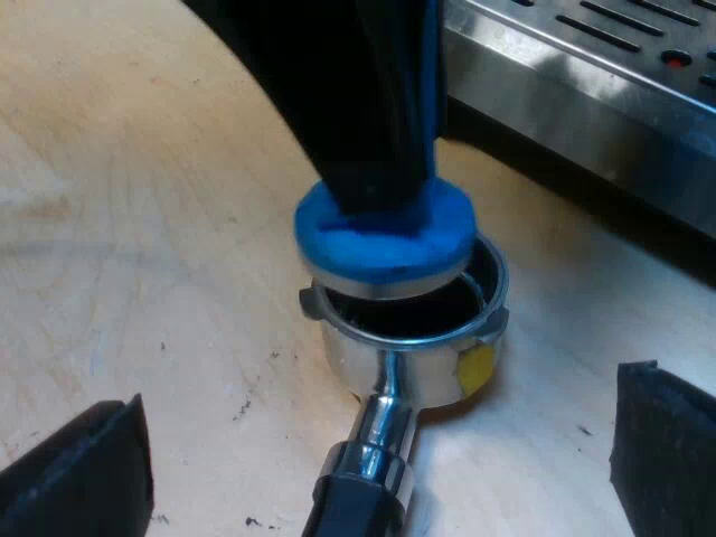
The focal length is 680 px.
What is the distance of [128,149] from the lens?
12.56 inches

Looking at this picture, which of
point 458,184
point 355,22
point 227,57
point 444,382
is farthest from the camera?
point 227,57

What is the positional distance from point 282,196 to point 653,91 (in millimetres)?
149

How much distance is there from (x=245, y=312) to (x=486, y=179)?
11.9cm

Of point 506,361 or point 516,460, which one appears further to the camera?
point 506,361

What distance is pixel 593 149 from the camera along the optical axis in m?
0.25

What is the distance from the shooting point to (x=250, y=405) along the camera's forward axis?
0.745ft

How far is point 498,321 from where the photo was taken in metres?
0.20

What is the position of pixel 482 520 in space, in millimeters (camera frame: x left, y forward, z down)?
(-33, 199, 70)

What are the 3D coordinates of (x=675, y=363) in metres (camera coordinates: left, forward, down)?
(-0.103, 0.231, 0.028)

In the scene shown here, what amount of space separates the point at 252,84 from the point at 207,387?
0.18 meters

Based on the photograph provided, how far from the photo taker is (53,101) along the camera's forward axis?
0.35 metres

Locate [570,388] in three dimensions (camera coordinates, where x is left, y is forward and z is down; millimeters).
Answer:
(-66, 226, 36)

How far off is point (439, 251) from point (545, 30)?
0.14 meters

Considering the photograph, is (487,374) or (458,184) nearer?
(487,374)

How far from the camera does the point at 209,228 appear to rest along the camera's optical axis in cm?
28.2

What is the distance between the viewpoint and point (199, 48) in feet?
1.23

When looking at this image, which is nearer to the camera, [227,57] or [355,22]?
[355,22]

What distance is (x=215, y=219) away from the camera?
0.29 meters

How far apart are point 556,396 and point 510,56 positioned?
13.0cm

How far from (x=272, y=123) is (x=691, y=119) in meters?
0.18

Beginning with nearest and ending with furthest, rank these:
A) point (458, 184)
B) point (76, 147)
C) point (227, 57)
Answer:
1. point (458, 184)
2. point (76, 147)
3. point (227, 57)

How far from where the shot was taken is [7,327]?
0.25 m
